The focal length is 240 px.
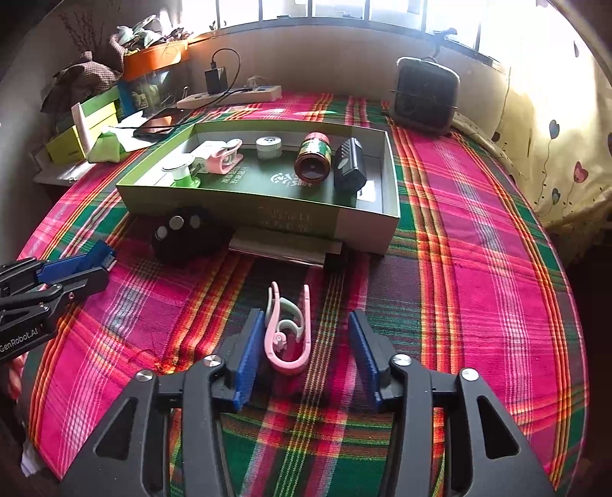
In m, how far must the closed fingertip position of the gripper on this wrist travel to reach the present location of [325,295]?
0.020

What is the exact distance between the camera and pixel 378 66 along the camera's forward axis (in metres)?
0.406

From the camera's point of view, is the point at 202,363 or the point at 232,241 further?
the point at 232,241

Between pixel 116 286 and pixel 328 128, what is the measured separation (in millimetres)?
254

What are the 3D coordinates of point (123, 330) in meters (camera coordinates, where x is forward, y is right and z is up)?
(0.117, -0.121, -0.049)

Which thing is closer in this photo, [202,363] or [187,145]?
[202,363]

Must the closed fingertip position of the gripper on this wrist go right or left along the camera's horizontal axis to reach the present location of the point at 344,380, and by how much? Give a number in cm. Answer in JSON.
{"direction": "right", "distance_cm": 1.9}

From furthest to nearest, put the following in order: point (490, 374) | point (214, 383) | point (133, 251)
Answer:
point (133, 251) → point (490, 374) → point (214, 383)

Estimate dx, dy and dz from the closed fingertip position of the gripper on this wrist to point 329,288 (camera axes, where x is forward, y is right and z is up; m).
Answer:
(0.013, 0.014, 0.017)

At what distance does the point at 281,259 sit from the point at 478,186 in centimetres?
26.8

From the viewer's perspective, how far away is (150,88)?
1.392ft

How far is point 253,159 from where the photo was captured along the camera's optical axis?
0.780ft

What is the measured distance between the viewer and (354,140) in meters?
0.210

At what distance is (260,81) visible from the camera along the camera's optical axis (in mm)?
451

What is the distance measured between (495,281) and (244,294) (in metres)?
0.189

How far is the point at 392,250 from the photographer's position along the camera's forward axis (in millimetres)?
161

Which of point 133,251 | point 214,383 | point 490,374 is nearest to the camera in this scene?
point 214,383

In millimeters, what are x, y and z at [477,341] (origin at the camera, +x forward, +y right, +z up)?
(114, 111, -55)

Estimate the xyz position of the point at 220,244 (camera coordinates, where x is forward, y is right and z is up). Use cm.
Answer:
(16.2, -6.1, 0.9)

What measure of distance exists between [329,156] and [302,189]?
0.127 ft

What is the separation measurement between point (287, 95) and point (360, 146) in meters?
0.378

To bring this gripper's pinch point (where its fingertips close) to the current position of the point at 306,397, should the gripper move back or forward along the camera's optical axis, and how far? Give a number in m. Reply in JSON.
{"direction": "back", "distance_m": 0.028}

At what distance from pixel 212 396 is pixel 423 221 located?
0.633 feet

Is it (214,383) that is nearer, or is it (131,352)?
(214,383)

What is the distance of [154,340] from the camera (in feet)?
0.380

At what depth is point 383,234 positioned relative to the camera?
0.468 ft

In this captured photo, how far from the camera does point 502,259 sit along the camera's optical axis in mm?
156
